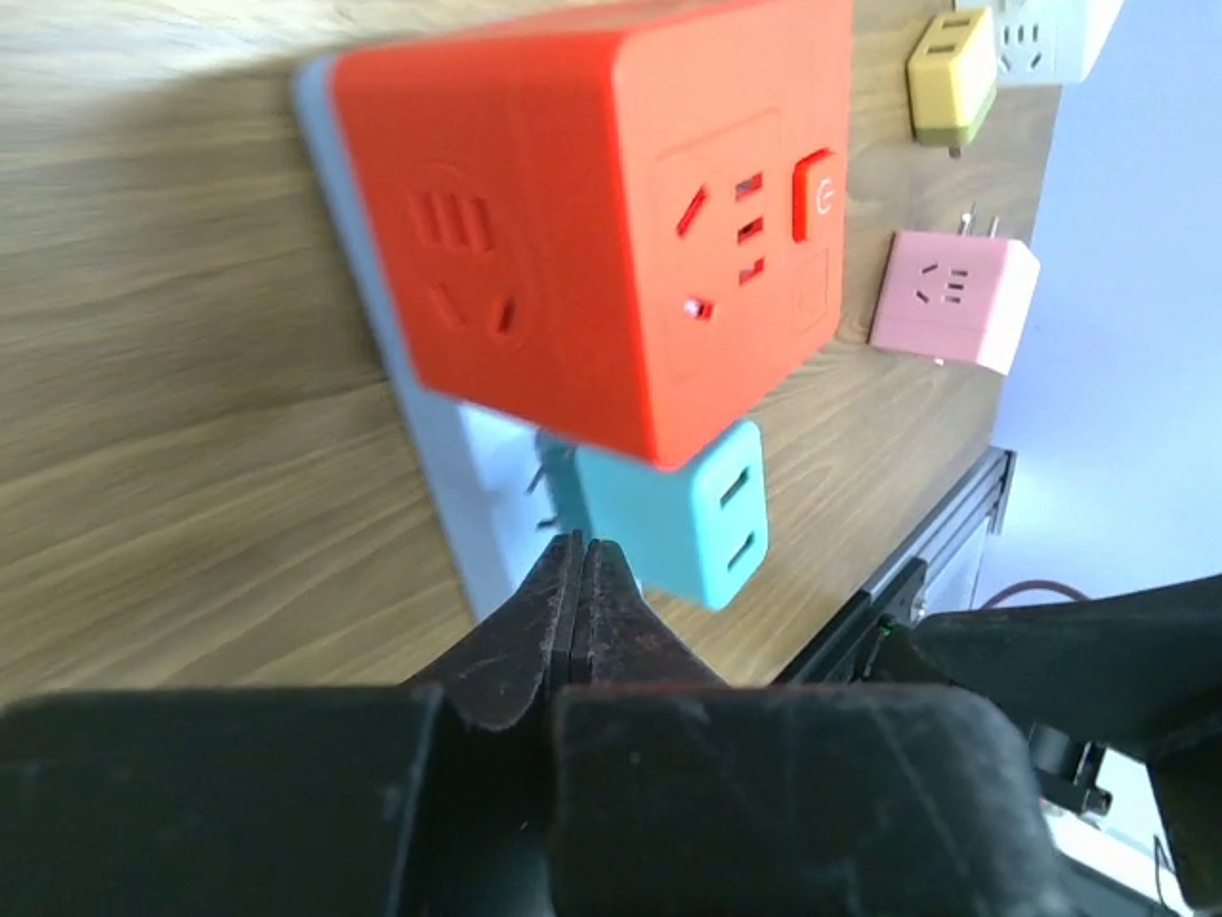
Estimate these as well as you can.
(1) Suppose the plug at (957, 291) is dragged straight away from the orange cube adapter. Which way does it move in the camera's view, right or left?
Solution: Right
(2) If this image were shown on a transparent display and viewed from its back, is the plug to the right or left of the orange cube adapter?
Solution: Left
(3) A laser rangefinder at the camera fires one pulse that strikes both the orange cube adapter and the plug. Does the reflection off the orange cube adapter come back earlier?
Solution: Yes
(4) If the orange cube adapter were moved to exactly where the plug is, would it look smaller in the photo?
Solution: Yes
